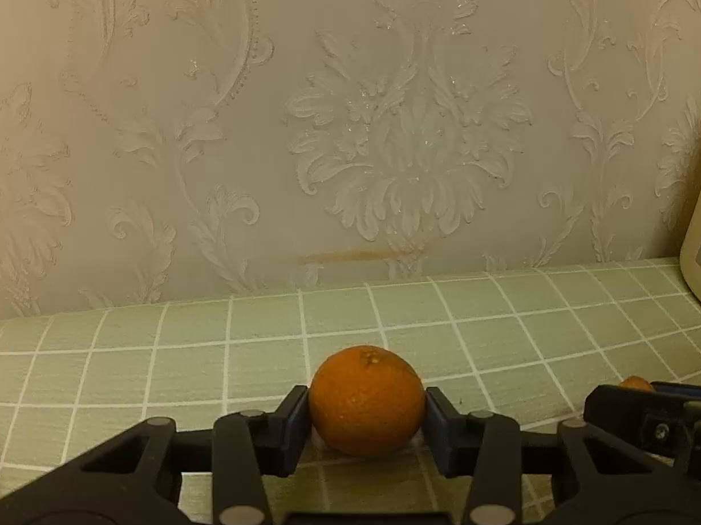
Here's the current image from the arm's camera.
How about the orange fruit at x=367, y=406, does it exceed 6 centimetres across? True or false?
False.
